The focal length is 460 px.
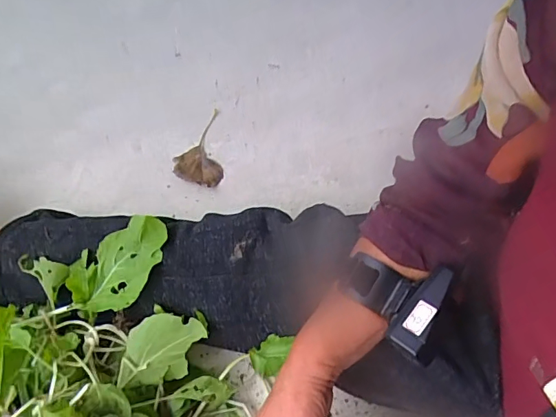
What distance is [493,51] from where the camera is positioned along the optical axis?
0.278m

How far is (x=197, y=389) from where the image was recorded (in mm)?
452

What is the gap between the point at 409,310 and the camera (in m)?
0.337

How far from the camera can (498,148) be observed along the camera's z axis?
0.910 feet

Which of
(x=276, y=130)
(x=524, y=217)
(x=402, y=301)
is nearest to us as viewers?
(x=524, y=217)

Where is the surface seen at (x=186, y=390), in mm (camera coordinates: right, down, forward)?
(-89, 177, 448)

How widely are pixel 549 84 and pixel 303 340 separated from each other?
0.801 ft

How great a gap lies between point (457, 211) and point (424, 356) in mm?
108

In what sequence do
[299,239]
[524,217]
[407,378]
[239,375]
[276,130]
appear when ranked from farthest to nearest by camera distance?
1. [276,130]
2. [239,375]
3. [299,239]
4. [407,378]
5. [524,217]

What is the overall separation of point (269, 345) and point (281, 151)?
313 mm

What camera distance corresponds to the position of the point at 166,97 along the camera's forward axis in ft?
2.958

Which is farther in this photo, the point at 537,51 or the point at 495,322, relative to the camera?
the point at 495,322

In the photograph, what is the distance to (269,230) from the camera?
17.44 inches

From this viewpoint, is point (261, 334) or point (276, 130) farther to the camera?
point (276, 130)

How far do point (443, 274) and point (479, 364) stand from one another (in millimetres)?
77

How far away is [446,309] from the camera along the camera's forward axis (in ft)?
1.078

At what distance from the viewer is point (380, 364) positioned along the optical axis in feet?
1.322

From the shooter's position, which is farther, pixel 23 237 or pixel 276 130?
pixel 276 130

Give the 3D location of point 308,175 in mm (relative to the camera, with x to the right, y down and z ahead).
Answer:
(42, -46, 631)

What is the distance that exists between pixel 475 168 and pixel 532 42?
101mm

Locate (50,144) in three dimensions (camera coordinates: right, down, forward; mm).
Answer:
(-352, -99, 715)

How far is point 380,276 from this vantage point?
0.351m

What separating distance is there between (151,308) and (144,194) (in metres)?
0.219
